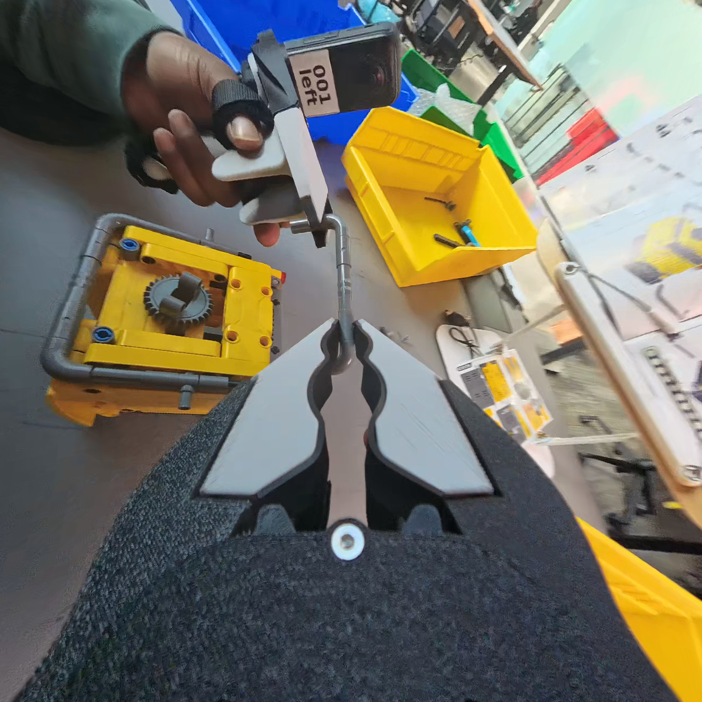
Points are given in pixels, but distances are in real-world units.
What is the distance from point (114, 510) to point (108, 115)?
33.3 centimetres

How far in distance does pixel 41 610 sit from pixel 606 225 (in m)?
0.481

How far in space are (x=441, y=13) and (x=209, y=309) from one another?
13.535 ft

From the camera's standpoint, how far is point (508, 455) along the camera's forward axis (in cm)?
7.1

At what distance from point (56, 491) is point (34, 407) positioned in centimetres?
5.2

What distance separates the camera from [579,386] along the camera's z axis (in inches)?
88.43

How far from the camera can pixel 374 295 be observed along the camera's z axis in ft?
1.232

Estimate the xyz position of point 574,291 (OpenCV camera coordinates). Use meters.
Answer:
(0.211, -0.056, 0.278)

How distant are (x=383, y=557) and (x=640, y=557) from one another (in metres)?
2.594

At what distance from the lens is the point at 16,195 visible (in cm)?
21.5

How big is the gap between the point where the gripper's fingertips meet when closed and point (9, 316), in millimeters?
217

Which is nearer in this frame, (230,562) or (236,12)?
(230,562)

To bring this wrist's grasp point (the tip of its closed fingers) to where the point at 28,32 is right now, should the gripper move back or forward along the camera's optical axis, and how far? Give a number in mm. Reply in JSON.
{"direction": "forward", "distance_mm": 42}

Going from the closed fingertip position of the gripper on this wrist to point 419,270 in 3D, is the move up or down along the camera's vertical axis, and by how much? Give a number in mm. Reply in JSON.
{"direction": "up", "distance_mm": 83}

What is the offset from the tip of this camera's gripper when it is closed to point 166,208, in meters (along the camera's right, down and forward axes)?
(-0.173, -0.118, 0.123)

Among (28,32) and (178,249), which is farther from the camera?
(28,32)

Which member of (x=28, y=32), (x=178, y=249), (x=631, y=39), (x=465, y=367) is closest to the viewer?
(x=178, y=249)

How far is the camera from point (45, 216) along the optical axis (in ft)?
0.721

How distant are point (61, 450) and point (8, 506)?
0.101 feet

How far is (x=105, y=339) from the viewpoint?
117 millimetres

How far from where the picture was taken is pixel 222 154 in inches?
7.24

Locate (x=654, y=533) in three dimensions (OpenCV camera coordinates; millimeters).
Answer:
(1936, 1164, 1880)

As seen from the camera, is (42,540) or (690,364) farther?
(690,364)

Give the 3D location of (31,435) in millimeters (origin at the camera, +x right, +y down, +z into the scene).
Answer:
(-182, 48, 168)

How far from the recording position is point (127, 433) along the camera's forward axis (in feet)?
0.627

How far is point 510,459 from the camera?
0.070 m

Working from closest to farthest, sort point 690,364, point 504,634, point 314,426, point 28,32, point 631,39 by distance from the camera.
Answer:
point 504,634 → point 314,426 → point 28,32 → point 690,364 → point 631,39
